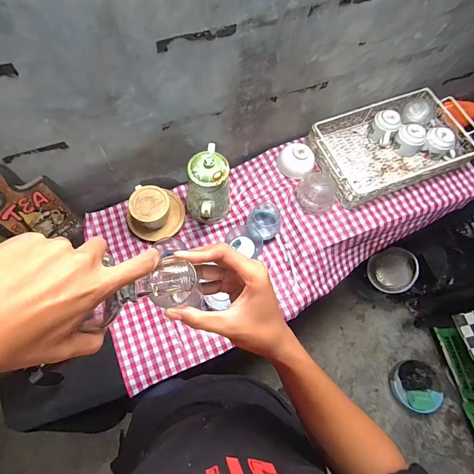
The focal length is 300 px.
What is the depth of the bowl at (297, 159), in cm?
87.0
